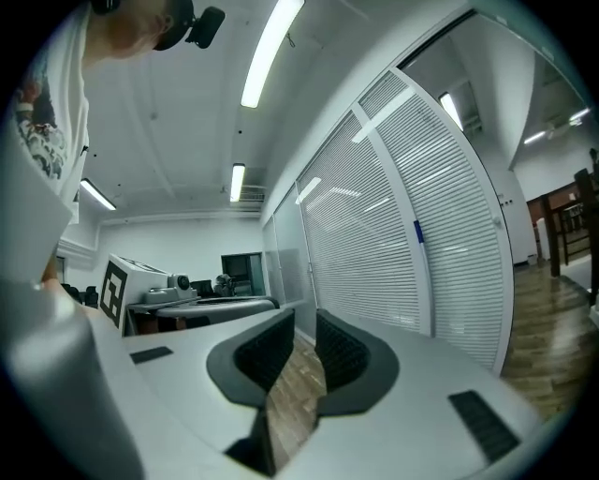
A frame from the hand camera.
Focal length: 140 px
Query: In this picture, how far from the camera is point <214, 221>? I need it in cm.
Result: 369
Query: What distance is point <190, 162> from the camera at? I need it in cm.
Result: 235
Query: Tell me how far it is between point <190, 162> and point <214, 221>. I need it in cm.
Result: 176
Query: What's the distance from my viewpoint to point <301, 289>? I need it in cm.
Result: 208
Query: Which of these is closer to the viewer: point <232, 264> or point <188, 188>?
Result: point <188, 188>
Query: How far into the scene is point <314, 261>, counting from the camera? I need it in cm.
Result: 173
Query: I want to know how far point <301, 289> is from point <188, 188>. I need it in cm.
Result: 365
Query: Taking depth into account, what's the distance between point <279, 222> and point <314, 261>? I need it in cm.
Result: 135
